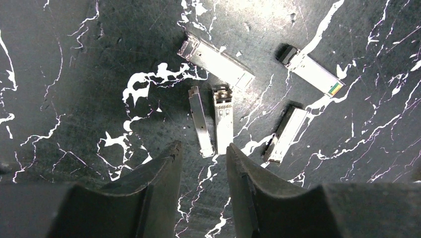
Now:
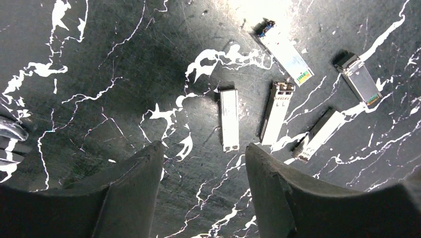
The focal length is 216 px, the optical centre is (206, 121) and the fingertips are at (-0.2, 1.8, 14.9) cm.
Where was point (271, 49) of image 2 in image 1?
[194, 61]
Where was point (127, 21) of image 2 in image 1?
[49, 63]
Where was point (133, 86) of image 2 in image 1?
[78, 120]
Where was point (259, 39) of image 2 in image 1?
[179, 53]
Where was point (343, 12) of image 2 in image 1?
[267, 5]
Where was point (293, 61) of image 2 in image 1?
[224, 68]
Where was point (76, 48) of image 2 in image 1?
[15, 96]
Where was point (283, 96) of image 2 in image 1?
[223, 104]
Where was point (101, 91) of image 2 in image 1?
[51, 129]
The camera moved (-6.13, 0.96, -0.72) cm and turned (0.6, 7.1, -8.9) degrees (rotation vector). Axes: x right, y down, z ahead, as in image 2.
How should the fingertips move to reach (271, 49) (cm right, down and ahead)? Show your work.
Same point in image 1: (194, 61)
Lens distortion: small
With the camera's turn undone = (194, 61) rotated by (-0.6, -7.1, 8.9) degrees = (176, 59)
Shift in x = 176 - 271 = -95 px
Pixels from centre = 176 - 206 = -30 px
Depth = (focal length * move right - pixels from centre * move ahead) / shift = (216 * (-6.13) - (-30) * (-0.72)) / (-95) = (-1324.08 - 21.6) / (-95) = -1345.68 / (-95) = 14.2 cm
Right of the camera = (x - centre x) * depth / focal length = (271 - 206) * 14.2 / 216 = 4.3 cm
Down from the camera = (y - centre y) * depth / focal length = (49 - 121) * 14.2 / 216 = -4.7 cm
Offset = (right, down, depth) - fingertips = (4.3, -4.7, 14.2) - (-0.2, 1.8, 14.9) = (4.5, -6.5, -0.7) cm
If I closed now, would that point be between the fingertips? no
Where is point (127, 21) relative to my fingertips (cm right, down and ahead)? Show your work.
Same point in image 1: (49, 63)
Lens distortion: small
With the camera's turn undone = (49, 63) rotated by (-0.6, -7.1, 8.9) degrees = (17, 31)
Shift in x = 17 - 127 = -110 px
Pixels from centre = 17 - 206 = -189 px
Depth = (focal length * move right - pixels from centre * move ahead) / shift = (216 * (-6.13) - (-189) * (-0.72)) / (-110) = (-1324.08 - 136.08) / (-110) = -1460.16 / (-110) = 13.3 cm
Right of the camera = (x - centre x) * depth / focal length = (127 - 206) * 13.3 / 216 = -4.9 cm
Down from the camera = (y - centre y) * depth / focal length = (21 - 121) * 13.3 / 216 = -6.2 cm
Offset = (right, down, depth) - fingertips = (-4.9, -6.2, 13.3) - (-0.2, 1.8, 14.9) = (-4.7, -8.0, -1.6) cm
If I closed now, would that point be between the fingertips? no
